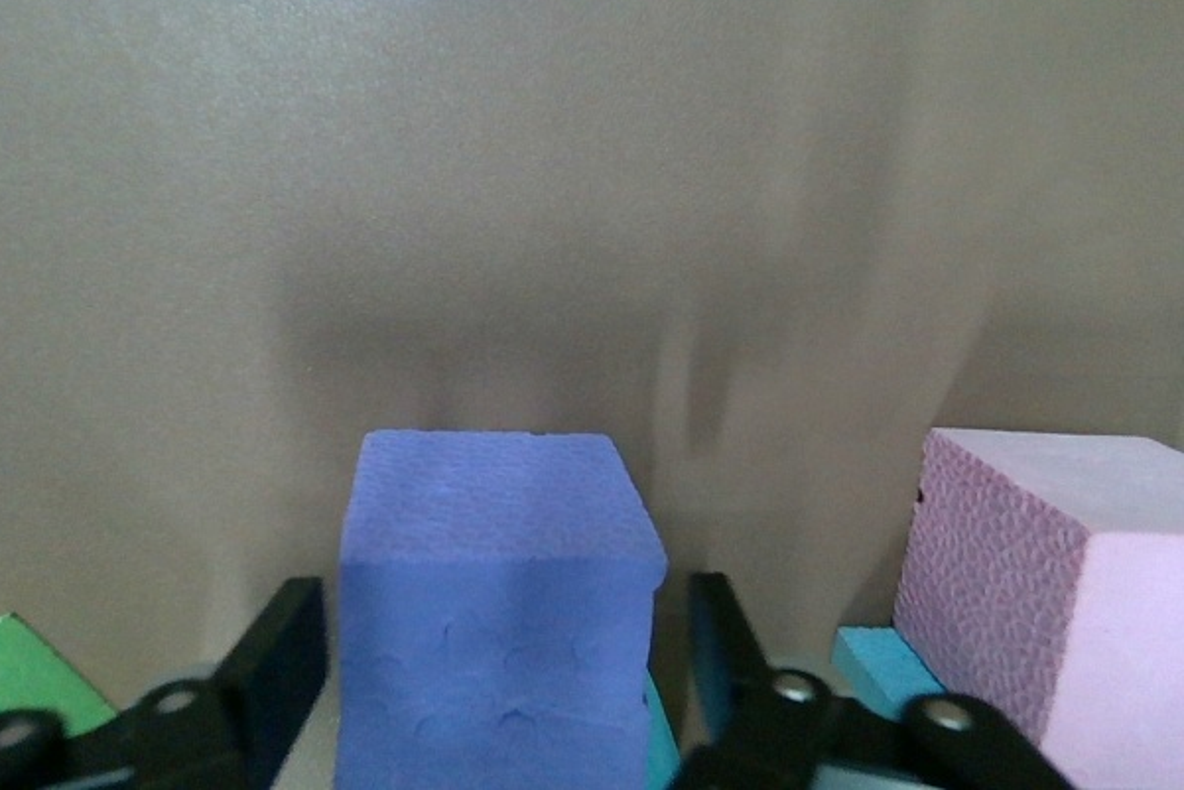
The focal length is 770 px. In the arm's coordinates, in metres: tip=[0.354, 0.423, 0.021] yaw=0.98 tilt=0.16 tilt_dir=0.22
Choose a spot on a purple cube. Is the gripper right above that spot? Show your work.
Purple cube: pixel (497, 601)
Going straight down, the gripper lands at: (507, 597)
Gap right in the picture ≈ -0.003 m
Gap up in the picture ≈ 0.021 m
Picture right, in the arm's axes = (cos(yaw), sin(yaw)) = (cos(0.98), sin(0.98)) = (0.557, 0.830)
Picture up, in the arm's axes = (-sin(yaw), cos(yaw)) = (-0.830, 0.557)
Move = gap right × picture right + gap up × picture up = -0.003 × (0.557, 0.830) + 0.021 × (-0.830, 0.557) = (-0.019, 0.009) m
Target = tip + move = (0.354, 0.423) + (-0.019, 0.009) = (0.335, 0.432) m
Length of the move = √((-0.019)² + 0.009²) = 0.021 m
Lined up (within 0.02 m)? 0.021 ≥ 0.02, so no
